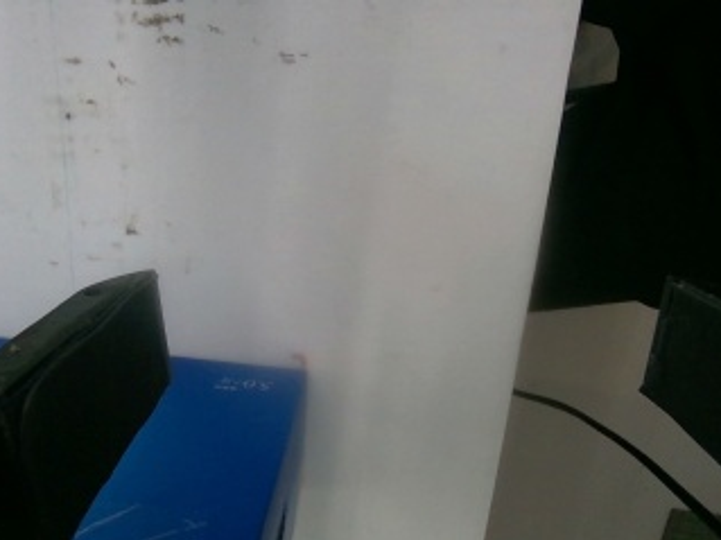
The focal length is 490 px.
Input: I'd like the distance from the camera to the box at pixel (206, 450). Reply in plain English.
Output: I'd estimate 236 millimetres.
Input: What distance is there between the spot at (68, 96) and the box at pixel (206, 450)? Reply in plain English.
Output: Around 221 millimetres.
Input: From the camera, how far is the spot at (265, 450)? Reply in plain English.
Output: That's 242 millimetres.
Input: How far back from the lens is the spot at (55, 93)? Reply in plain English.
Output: Somewhere near 289 millimetres.
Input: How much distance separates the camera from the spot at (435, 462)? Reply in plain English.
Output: The spot at (435, 462) sits about 346 millimetres away.
